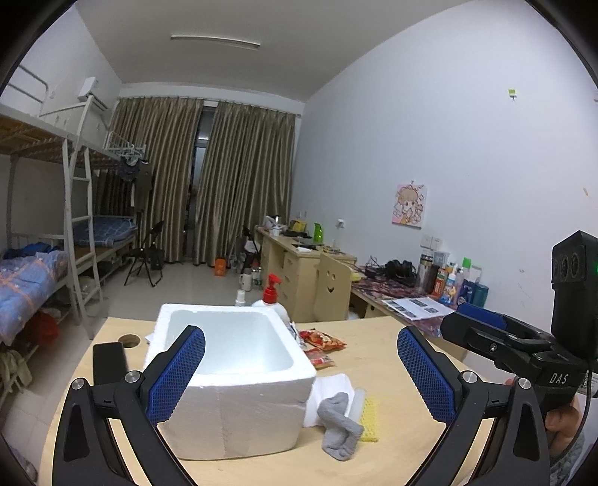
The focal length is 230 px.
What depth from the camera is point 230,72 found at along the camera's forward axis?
2.40 m

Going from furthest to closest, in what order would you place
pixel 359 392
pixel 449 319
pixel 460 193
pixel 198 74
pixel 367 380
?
pixel 198 74 > pixel 460 193 > pixel 367 380 > pixel 359 392 > pixel 449 319

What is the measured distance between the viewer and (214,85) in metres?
2.71

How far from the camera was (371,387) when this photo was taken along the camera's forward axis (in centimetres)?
39.6

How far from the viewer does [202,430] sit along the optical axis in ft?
0.58

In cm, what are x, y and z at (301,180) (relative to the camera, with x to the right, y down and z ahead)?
(0.9, -118.9, 327.4)

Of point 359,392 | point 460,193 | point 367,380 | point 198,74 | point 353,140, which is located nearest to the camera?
point 359,392

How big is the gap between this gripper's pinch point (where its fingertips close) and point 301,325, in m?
0.52

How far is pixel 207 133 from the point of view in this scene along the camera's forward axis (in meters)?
3.03

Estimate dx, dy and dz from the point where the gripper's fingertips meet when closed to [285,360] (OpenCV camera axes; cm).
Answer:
(-1.7, 8.2, 12.2)

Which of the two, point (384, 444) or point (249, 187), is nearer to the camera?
point (384, 444)

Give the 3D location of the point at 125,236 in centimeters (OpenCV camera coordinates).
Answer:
(-229.3, -32.4, 237.7)

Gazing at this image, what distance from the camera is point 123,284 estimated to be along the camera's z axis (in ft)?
6.86

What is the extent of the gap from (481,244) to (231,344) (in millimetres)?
1224

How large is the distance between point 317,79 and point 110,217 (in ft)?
11.69

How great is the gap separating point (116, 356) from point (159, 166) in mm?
3408

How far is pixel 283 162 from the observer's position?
345.8 cm

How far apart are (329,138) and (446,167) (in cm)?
174.8

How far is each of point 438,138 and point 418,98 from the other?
420mm

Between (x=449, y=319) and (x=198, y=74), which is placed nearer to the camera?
(x=449, y=319)

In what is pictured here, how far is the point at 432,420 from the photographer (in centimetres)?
29.5

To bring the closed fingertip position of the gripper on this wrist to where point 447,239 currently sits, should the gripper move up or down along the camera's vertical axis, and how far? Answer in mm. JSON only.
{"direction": "up", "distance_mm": 158}

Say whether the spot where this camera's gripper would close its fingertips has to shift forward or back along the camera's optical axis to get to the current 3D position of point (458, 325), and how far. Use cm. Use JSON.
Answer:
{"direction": "back", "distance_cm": 2.3}

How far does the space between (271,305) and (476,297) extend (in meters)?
1.05

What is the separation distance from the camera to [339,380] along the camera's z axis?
385 mm

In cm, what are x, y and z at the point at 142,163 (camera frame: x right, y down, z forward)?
(-212.0, -130.8, 236.6)

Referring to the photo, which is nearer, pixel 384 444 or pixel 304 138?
pixel 384 444
